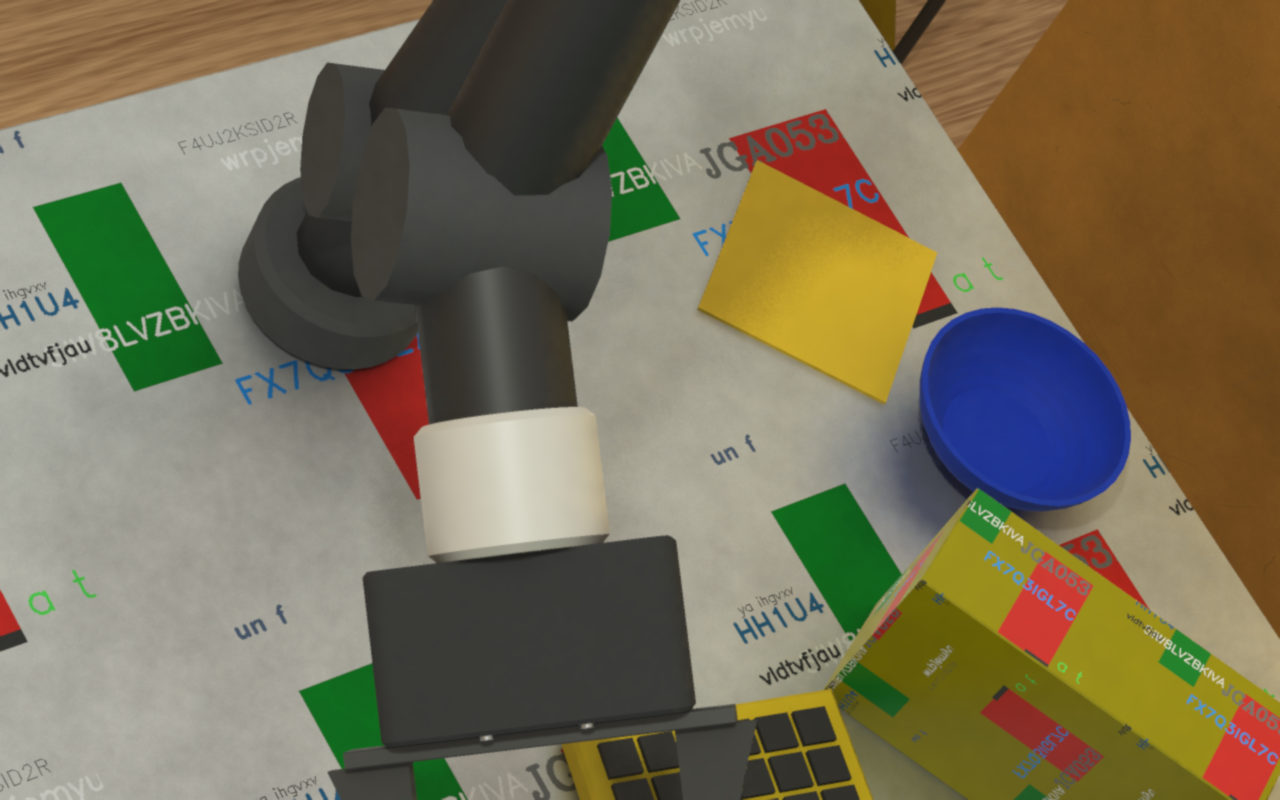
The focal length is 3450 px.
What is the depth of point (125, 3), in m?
2.777
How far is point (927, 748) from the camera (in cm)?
151.6
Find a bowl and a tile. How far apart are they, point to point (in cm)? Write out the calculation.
Bowl: pixel (1023, 410), depth ≈ 165.2 cm
Tile: pixel (818, 282), depth ≈ 165.0 cm
Gap in the image plane ≈ 11.6 cm
Depth gap = 165.2 − 165.0 = 0.2 cm
Straight-line distance = √(gap in the image plane² + depth gap²) = √(11.6² + 0.2²) = 11.6 cm
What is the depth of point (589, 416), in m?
1.164
